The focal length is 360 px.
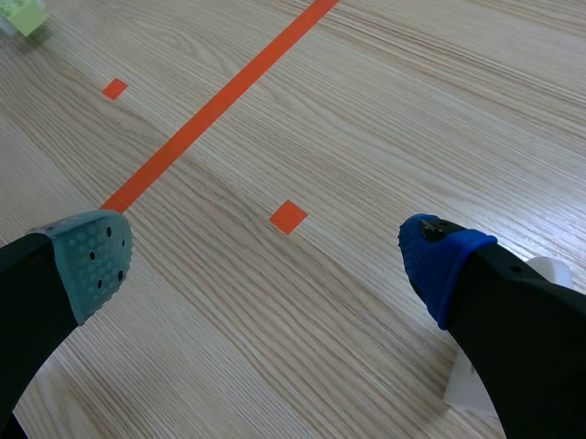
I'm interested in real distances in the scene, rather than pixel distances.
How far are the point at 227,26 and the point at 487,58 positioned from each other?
232mm

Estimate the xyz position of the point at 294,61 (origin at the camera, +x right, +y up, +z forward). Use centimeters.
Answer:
(-0.4, 13.4, 30.6)

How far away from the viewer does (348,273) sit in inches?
8.90

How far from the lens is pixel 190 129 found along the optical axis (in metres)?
0.29

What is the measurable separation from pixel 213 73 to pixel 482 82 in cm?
22.0

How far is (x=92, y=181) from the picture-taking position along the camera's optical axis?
28.9 cm

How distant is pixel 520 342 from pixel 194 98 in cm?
30.1

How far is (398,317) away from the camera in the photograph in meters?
0.21

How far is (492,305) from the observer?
79 mm

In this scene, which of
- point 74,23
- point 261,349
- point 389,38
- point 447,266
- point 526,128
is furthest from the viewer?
point 74,23

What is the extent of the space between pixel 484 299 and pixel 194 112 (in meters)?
0.28

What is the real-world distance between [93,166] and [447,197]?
276mm

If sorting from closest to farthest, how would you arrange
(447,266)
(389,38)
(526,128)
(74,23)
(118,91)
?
(447,266)
(526,128)
(389,38)
(118,91)
(74,23)

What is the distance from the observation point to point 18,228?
0.28m

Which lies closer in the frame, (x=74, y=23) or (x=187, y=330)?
(x=187, y=330)

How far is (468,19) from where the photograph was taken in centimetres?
29.4

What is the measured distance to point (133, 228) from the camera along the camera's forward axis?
0.867ft

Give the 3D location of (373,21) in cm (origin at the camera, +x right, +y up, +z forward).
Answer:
(6.5, 17.2, 31.1)

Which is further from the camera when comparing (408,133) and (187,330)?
(408,133)

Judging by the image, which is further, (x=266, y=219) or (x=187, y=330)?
(x=266, y=219)

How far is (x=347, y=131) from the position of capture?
26.9cm

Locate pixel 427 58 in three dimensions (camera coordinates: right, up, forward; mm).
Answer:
(103, 128, 285)

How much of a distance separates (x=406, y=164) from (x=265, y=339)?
15.0 cm
